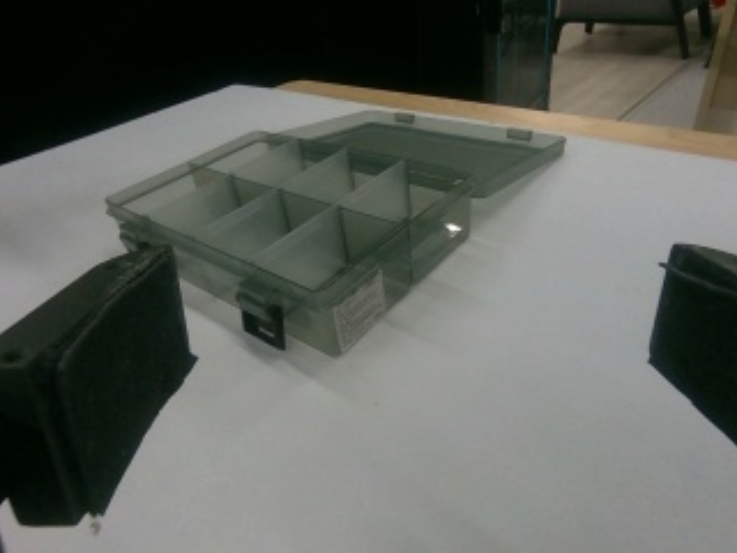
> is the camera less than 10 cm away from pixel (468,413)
no
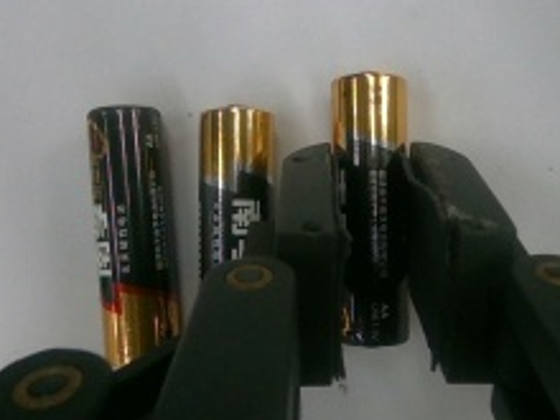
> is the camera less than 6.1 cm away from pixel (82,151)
no
